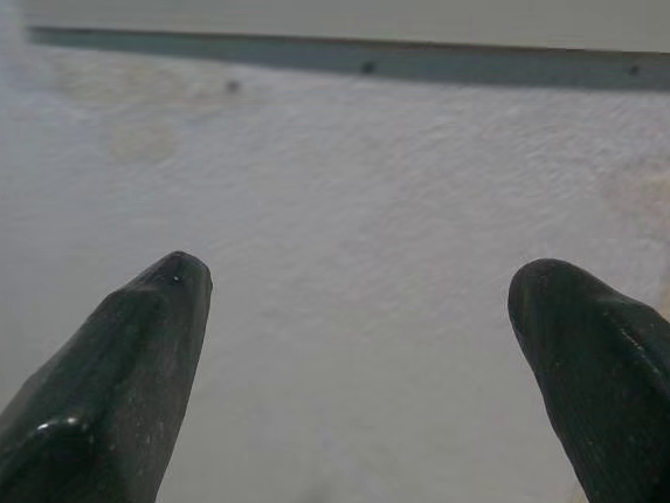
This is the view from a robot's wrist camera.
depth at the spot at pixel x=444, y=443 (mm) = 238
Euclidean distance the spot at pixel x=444, y=62 to the spot at pixel x=627, y=208 (mm) = 78
the spot at pixel x=481, y=207 depth value (mm) = 173
the spot at pixel x=129, y=438 observed depth (mm) = 62
farther of the spot at pixel x=627, y=208 and the spot at pixel x=229, y=227 = spot at pixel x=229, y=227
